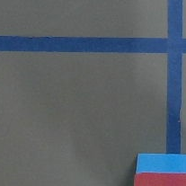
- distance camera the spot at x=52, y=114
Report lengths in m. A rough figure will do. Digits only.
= 0.29
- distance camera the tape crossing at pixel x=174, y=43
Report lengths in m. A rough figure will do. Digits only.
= 0.27
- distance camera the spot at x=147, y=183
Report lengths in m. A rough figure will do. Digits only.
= 0.22
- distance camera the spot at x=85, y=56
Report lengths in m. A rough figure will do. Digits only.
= 0.28
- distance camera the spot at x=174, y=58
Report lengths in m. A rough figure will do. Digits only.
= 0.27
